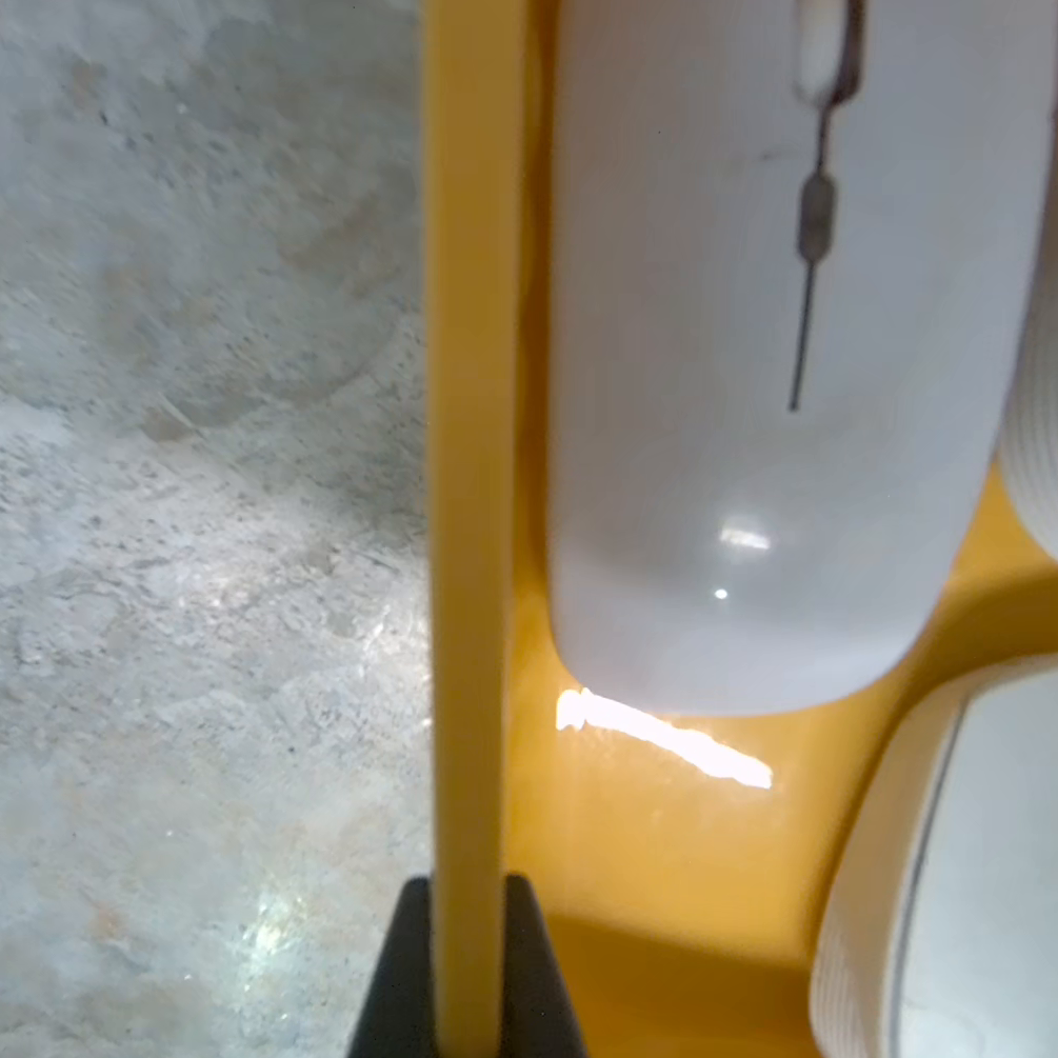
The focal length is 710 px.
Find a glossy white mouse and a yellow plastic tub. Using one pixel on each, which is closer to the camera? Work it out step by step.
Glossy white mouse: pixel (811, 34), depth ≈ 8.1 cm
Yellow plastic tub: pixel (671, 850), depth ≈ 14.3 cm
Depths: 8.1 < 14.3
Closer: glossy white mouse
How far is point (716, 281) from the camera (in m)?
0.089
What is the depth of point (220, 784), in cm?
14.7
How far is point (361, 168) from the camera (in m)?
0.109
